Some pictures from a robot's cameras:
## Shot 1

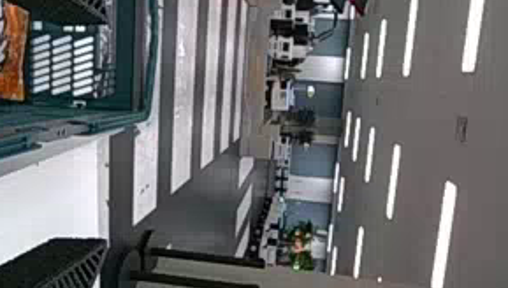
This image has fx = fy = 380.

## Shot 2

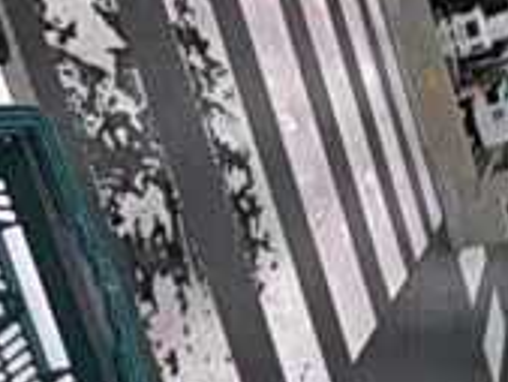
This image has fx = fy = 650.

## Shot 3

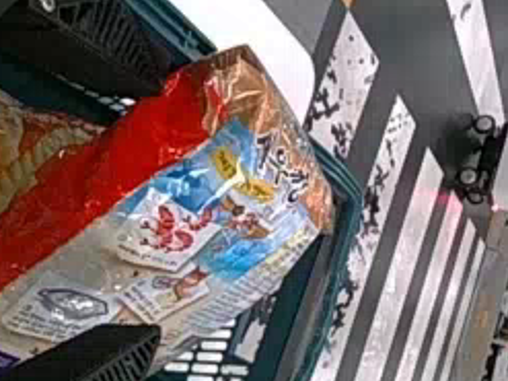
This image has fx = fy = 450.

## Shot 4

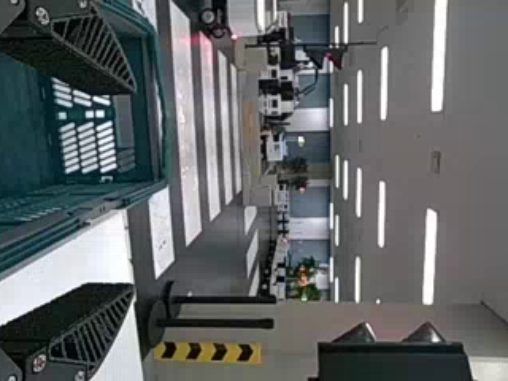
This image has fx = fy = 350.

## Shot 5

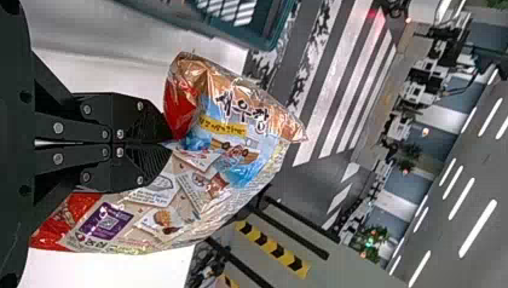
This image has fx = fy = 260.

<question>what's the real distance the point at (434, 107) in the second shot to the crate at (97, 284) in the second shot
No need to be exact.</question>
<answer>6.8 m</answer>
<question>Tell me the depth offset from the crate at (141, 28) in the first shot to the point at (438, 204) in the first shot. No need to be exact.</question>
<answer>3.9 m</answer>
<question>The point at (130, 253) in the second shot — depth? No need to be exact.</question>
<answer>1.9 m</answer>
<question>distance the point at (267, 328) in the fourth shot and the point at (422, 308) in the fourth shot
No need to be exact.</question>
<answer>1.5 m</answer>
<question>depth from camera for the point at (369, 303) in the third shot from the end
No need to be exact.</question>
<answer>2.8 m</answer>
